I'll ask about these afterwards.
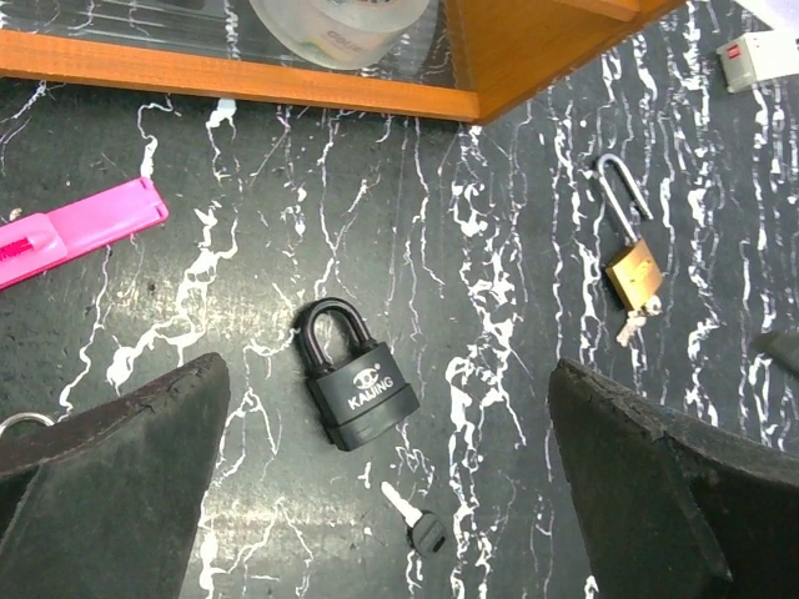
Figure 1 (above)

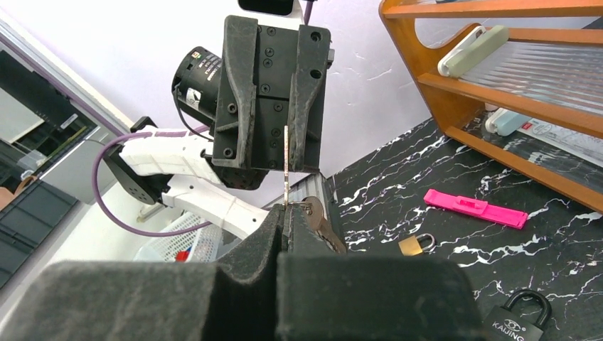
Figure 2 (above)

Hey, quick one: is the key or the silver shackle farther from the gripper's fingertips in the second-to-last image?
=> the silver shackle
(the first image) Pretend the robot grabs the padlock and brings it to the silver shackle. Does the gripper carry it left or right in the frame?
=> right
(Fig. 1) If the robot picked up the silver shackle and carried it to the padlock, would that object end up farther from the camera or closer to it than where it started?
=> closer
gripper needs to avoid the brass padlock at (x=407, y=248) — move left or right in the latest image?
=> left
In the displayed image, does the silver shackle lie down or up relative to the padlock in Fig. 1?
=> up
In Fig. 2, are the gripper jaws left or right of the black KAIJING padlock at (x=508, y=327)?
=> left
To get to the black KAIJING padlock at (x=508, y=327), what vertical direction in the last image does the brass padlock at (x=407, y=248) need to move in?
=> down
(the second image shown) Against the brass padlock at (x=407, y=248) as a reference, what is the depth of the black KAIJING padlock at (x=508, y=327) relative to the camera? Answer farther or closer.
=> closer
